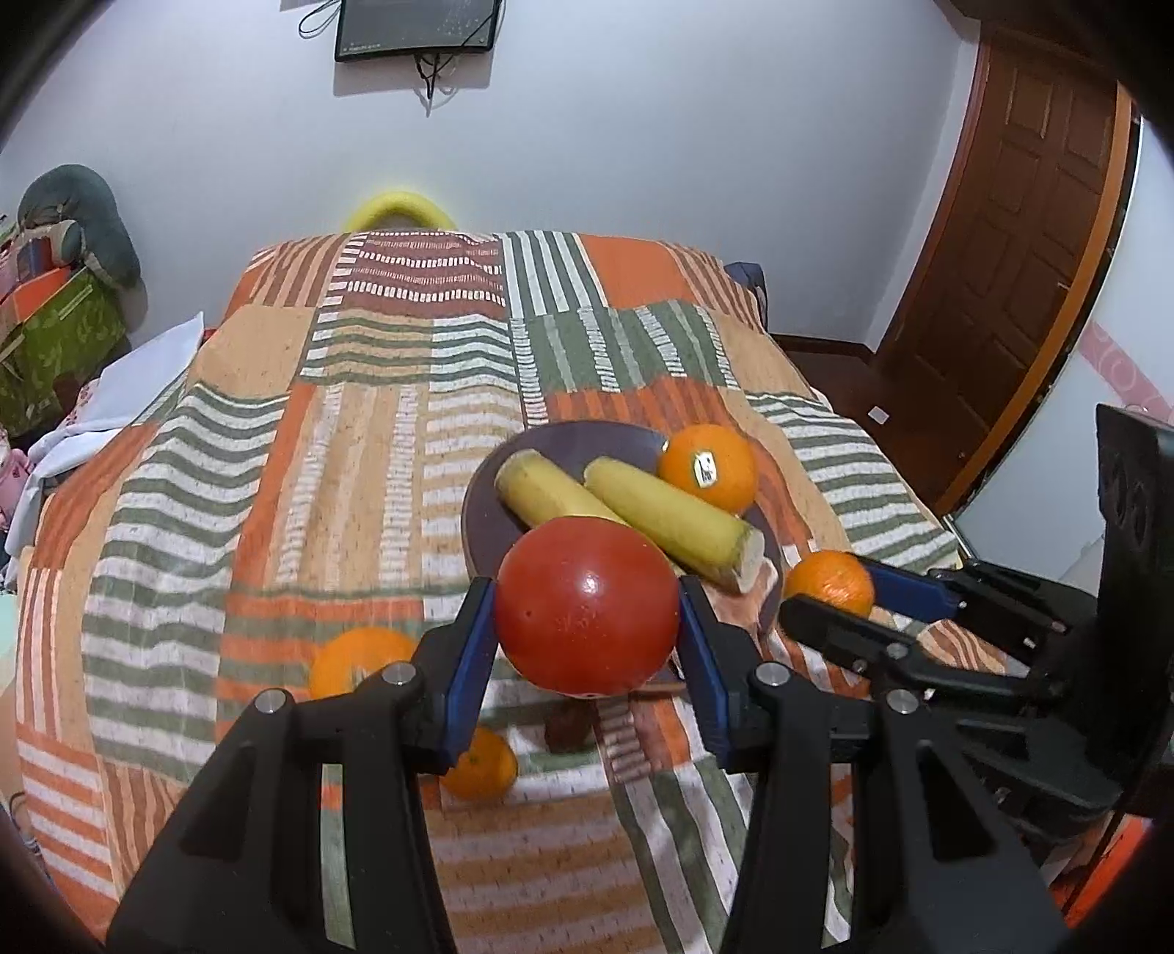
Do you know how wide the red tomato is, in inches? Number only.

1.7

What distance is the red tomato from the camera at, in inches? Number only.

3.7

How far apart are the red tomato located at 585,607 and the plate located at 572,445 in real space, point to point, in inches? Number only.

8.5

